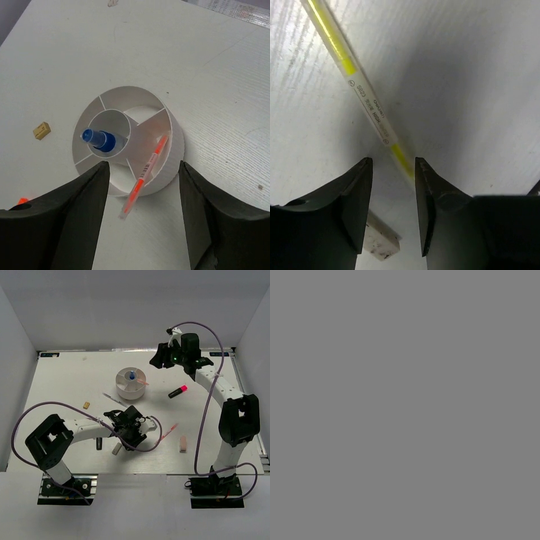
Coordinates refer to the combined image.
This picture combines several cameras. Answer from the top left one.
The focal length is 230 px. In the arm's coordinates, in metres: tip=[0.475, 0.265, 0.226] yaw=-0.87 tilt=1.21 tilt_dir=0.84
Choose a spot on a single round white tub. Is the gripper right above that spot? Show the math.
Single round white tub: pixel (119, 89)
Spot straight below the gripper: (198, 192)
Gap right in the image: about -0.085 m
Gap up in the image: about 0.135 m
Image right, in the arm's axes = (cos(yaw), sin(yaw)) = (cos(-0.87), sin(-0.87)) = (0.645, -0.764)
Image up, in the arm's axes = (-sin(yaw), cos(yaw)) = (0.764, 0.645)
Move = gap right * image right + gap up * image up = -0.085 * (0.645, -0.764) + 0.135 * (0.764, 0.645) = (0.048, 0.152) m
New position = tip + move = (0.475, 0.265) + (0.048, 0.152) = (0.523, 0.417) m
Distance to move = sqrt(0.048^2 + 0.152^2) = 0.159 m
Lined up (within 0.02 m)? 0.159 >= 0.02, so no
